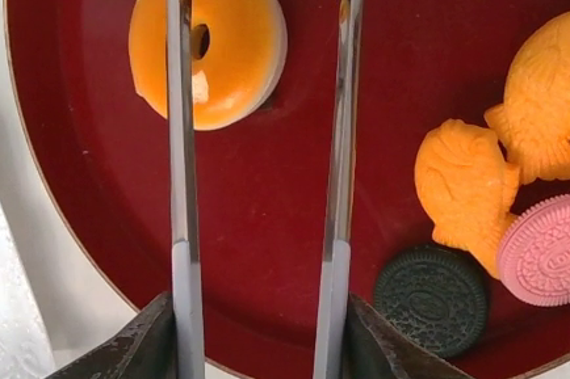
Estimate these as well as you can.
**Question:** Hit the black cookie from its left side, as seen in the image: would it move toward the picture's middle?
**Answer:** no

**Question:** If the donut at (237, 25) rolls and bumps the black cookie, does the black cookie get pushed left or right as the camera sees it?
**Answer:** right

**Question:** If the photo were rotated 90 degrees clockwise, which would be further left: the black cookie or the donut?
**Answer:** the black cookie

